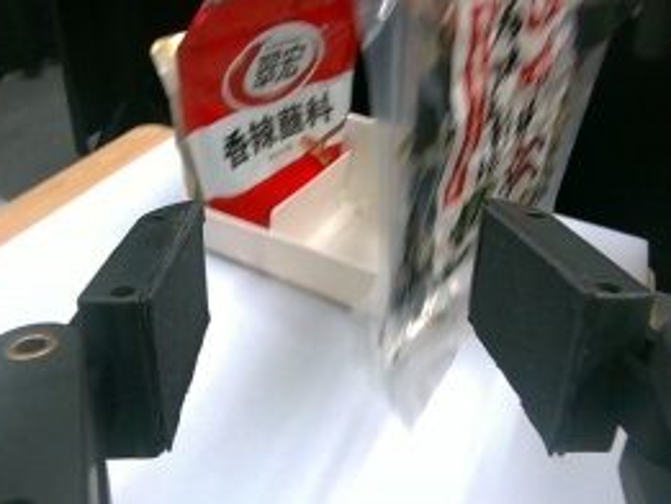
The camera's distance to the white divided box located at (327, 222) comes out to 504 mm.
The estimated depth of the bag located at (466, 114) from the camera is 200 mm.
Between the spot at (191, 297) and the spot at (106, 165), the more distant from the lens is the spot at (106, 165).
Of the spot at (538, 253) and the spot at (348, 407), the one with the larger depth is the spot at (348, 407).
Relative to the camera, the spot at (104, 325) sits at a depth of 74 mm.
